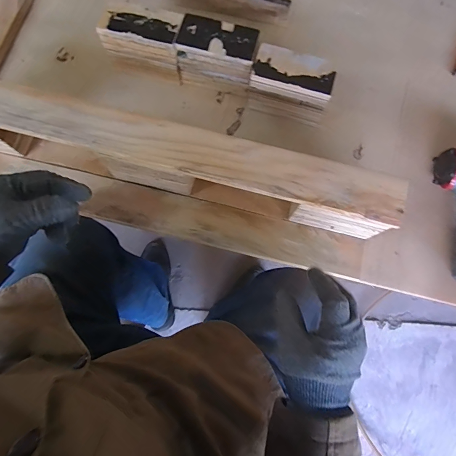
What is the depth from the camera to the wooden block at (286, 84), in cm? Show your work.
Edges: (249, 73), (331, 95)
Real size parallel to the image plane ≈ 13.2 cm
Size in pixels = √((331 − 249)² + (95 − 73)²) = 85 px
Focal length ≈ 330 px
Depth = focal length × real size / size in pixels = 330 × 13.2 / 85 = 51.2 cm
